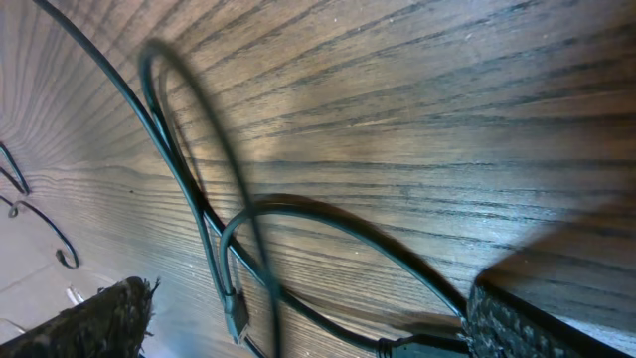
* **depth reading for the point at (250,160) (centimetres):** 12.6
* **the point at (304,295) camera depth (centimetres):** 15.6
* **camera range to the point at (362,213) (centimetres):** 10.7
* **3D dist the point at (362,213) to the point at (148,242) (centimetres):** 21.0
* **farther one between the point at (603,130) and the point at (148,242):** point at (148,242)
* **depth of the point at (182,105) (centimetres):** 13.4
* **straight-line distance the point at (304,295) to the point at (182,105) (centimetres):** 10.3
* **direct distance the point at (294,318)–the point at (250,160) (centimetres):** 9.6
